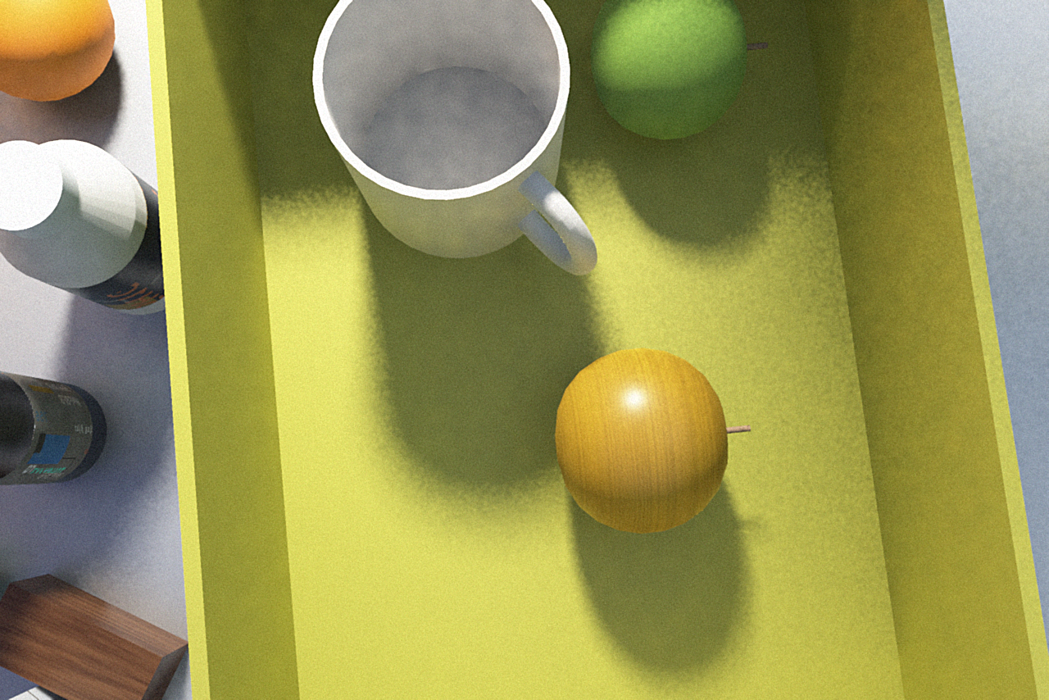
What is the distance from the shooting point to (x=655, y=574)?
426 mm

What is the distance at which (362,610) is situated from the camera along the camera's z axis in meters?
0.424

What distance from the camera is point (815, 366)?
437 millimetres

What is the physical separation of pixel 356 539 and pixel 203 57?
20.1 cm

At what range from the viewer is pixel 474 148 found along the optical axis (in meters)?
0.443

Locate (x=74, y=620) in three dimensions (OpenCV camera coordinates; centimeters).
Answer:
(-17.4, 10.5, 39.3)

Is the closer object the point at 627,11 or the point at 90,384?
the point at 627,11

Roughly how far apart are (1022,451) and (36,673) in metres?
0.413

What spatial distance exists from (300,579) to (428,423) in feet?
0.275

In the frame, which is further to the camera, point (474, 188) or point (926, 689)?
point (926, 689)

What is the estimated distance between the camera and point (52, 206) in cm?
33.2

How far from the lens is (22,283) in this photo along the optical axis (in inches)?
17.39

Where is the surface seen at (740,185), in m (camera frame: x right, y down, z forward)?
(0.095, -0.072, 0.446)

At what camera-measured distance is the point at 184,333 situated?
1.047ft

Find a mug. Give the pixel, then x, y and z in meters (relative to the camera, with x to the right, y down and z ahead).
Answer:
(453, 122), at (-0.031, -0.099, 0.444)

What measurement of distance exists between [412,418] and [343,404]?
3.0 cm

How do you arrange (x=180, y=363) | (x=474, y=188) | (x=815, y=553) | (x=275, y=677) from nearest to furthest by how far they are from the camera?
(x=180, y=363) < (x=474, y=188) < (x=275, y=677) < (x=815, y=553)

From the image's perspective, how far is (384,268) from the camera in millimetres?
440
